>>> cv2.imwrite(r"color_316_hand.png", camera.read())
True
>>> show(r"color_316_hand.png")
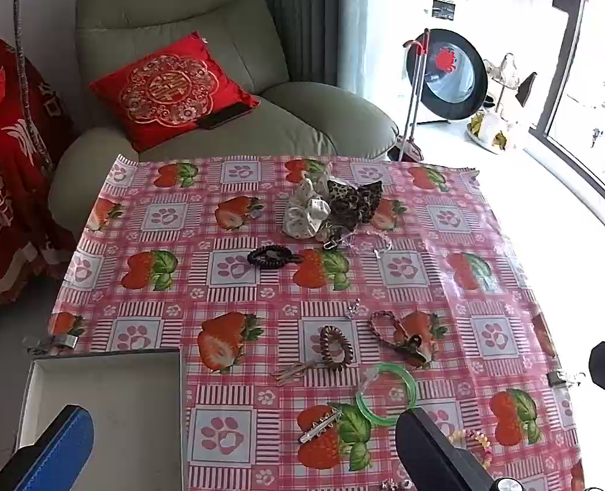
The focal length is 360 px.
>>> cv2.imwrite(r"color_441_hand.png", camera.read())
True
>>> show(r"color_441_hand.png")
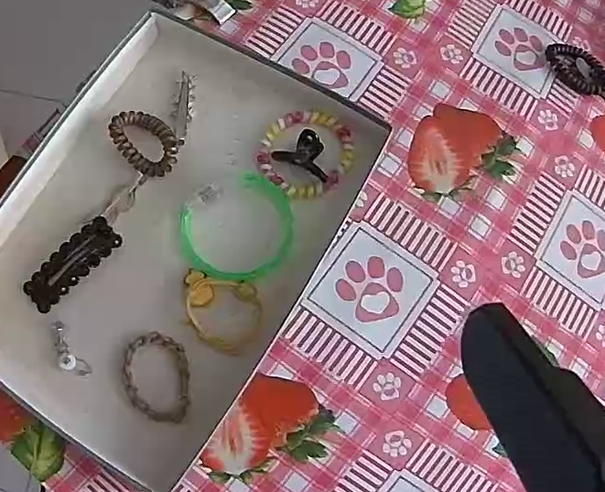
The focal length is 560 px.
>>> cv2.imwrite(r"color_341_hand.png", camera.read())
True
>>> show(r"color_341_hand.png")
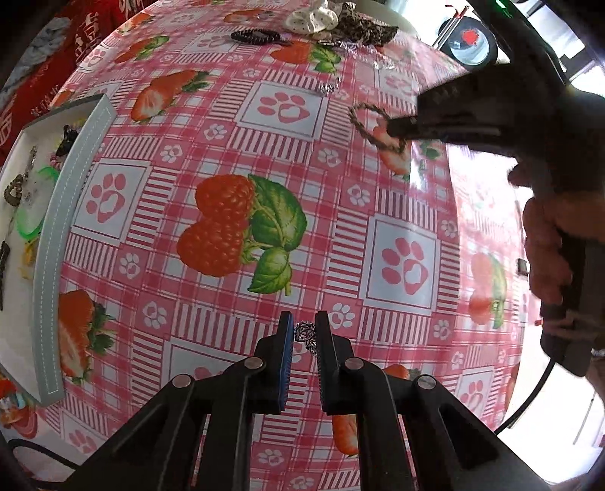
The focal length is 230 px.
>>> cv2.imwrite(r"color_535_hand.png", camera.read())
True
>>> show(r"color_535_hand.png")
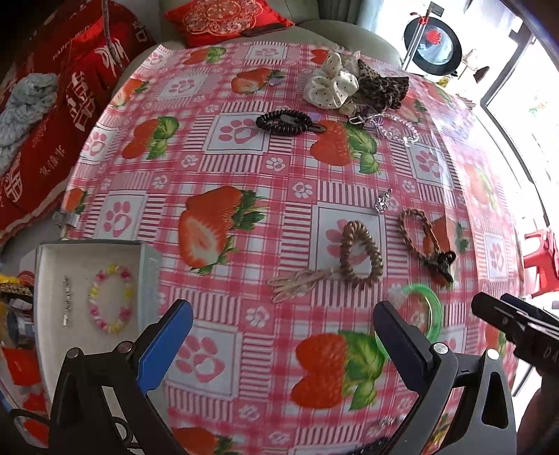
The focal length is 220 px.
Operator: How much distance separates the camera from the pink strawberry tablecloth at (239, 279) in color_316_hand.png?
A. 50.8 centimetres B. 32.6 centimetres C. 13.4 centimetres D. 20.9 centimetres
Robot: A. 50.8 centimetres
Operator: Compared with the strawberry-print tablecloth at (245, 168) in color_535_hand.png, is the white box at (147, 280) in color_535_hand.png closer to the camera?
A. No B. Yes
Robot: B. Yes
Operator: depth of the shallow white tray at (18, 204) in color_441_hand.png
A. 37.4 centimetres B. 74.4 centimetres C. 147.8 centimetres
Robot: A. 37.4 centimetres
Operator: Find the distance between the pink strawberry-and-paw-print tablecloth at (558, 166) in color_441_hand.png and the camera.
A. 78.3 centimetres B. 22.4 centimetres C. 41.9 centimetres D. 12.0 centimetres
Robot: C. 41.9 centimetres
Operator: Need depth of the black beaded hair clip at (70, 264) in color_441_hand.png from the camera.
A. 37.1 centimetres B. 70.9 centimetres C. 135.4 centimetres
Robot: A. 37.1 centimetres
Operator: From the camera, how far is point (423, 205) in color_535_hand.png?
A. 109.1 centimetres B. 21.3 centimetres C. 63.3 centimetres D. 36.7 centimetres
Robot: B. 21.3 centimetres
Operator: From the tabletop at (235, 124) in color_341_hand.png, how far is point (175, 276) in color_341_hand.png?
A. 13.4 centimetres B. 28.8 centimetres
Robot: A. 13.4 centimetres
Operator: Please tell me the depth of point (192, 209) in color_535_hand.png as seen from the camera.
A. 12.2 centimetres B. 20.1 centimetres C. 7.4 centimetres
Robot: B. 20.1 centimetres
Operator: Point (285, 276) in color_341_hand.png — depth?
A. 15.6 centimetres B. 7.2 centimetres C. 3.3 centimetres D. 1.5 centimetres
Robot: A. 15.6 centimetres
